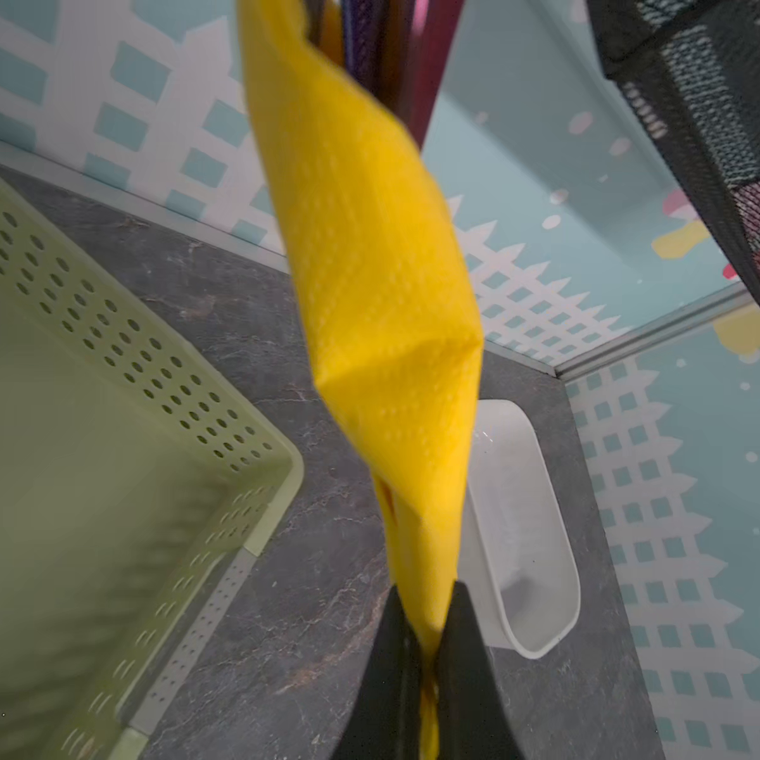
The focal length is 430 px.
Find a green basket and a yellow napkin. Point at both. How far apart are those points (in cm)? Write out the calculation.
Green basket: pixel (45, 468), depth ≈ 25.1 cm
Yellow napkin: pixel (387, 304), depth ≈ 5.7 cm
Difference in the image plane ≈ 23.0 cm
Depth difference = 25.1 − 5.7 = 19.4 cm
Straight-line distance = √(difference in the image plane² + depth difference²) = √(23.0² + 19.4²) = 30.1 cm
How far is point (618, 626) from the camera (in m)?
0.66
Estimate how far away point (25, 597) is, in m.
0.23
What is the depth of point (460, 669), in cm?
6.8
